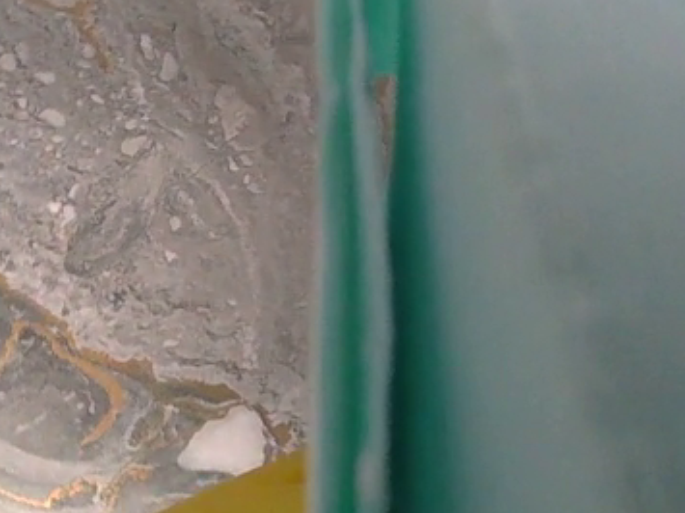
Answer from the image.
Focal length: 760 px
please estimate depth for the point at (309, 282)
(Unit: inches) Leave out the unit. 6.9
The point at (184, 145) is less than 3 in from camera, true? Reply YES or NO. NO
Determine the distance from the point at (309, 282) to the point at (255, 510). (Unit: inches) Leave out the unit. 4.1
